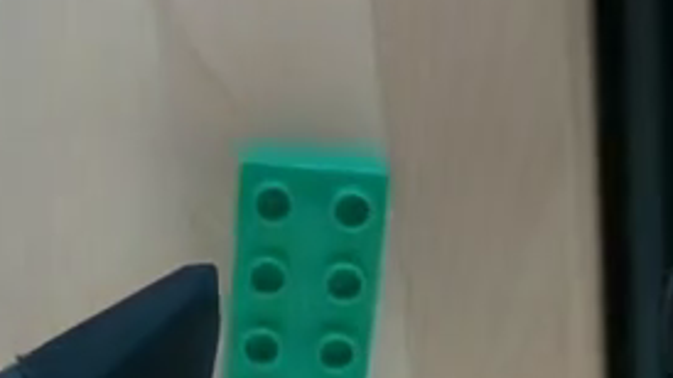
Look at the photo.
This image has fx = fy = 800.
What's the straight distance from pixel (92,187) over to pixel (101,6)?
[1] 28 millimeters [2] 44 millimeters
[2] 44 millimeters
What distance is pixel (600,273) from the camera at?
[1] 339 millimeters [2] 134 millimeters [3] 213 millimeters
[3] 213 millimeters
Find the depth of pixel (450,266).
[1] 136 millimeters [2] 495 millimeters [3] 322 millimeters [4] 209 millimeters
[4] 209 millimeters
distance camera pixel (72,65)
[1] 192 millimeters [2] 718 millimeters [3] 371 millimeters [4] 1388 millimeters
[1] 192 millimeters
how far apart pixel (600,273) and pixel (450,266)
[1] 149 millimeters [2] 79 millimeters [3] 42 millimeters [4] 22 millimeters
[3] 42 millimeters
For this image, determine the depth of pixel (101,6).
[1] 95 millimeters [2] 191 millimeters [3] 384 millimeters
[2] 191 millimeters
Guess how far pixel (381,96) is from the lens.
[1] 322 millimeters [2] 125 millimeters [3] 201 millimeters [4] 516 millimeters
[3] 201 millimeters
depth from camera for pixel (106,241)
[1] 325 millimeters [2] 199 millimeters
[2] 199 millimeters
